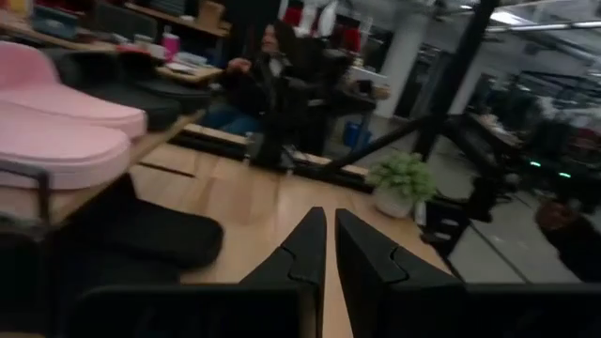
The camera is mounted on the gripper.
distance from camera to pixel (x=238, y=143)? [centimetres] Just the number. 79.9
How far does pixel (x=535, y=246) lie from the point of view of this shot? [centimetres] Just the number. 293.9
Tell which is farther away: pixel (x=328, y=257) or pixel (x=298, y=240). pixel (x=328, y=257)
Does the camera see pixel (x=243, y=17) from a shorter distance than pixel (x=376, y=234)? No
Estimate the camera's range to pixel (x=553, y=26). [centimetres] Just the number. 379.1
